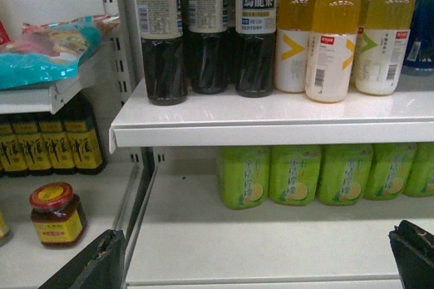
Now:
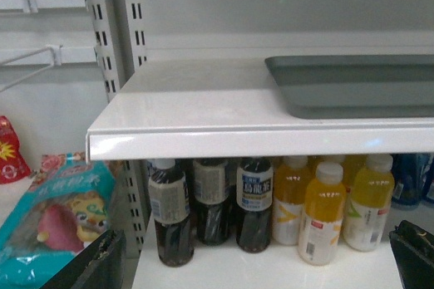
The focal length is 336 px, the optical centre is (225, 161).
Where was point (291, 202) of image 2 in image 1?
[297, 28]
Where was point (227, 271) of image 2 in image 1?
[225, 108]
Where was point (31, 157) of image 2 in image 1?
[10, 26]
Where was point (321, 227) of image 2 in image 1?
[332, 42]
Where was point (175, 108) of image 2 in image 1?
out of view
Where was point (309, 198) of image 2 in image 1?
[318, 10]
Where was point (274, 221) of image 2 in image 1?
[278, 58]
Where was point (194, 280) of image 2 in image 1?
[187, 114]
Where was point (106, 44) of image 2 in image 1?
out of view
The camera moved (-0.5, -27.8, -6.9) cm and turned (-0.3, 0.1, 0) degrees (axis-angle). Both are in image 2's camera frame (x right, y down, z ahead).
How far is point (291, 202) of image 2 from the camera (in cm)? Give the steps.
In image 1: (297, 28)
Lens distortion: small
Corrected for the turn = (297, 28) rotated by (0.3, -0.1, 0) degrees = (297, 26)
Disparity in y = 26 − 202 = -176 px
Pixels from centre = 26 − 161 = -135 px
Depth = (focal length × move down − pixels from centre × move ahead) ÷ disparity = (336 × (-27.8) − (-135) × (-6.9)) ÷ (-176) = (-9340.8 − 931.5) ÷ (-176) = -10272.3 ÷ (-176) = 58.4 cm
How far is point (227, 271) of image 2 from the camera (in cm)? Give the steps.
In image 1: (225, 108)
Lens distortion: small
Corrected for the turn = (225, 108) rotated by (0.3, -0.1, 0) degrees = (224, 106)
Disparity in y = 106 − 271 = -165 px
Pixels from centre = 106 − 161 = -55 px
Depth = (focal length × move down − pixels from centre × move ahead) ÷ disparity = (336 × (-27.8) − (-55) × (-6.9)) ÷ (-165) = (-9340.8 − 379.5) ÷ (-165) = -9720.3 ÷ (-165) = 58.9 cm
